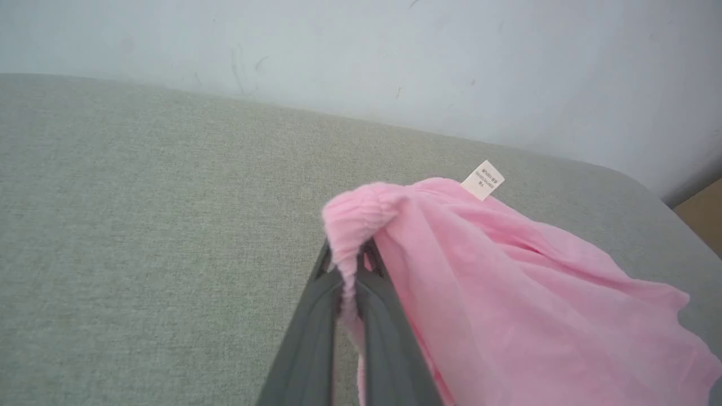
Distance of the surface at (626, 106) from the lens? (Unit: inches) 22.8
Estimate, in the real 3D scene, the distance from the surface at (458, 140) to the surface at (310, 211). (Unit: inches) 11.3
What is the distance between the camera and the surface at (467, 95)? (Unit: inches) 20.4
What depth would a depth sensor at the camera report for the surface at (458, 140)? (Unit: inches) 16.5
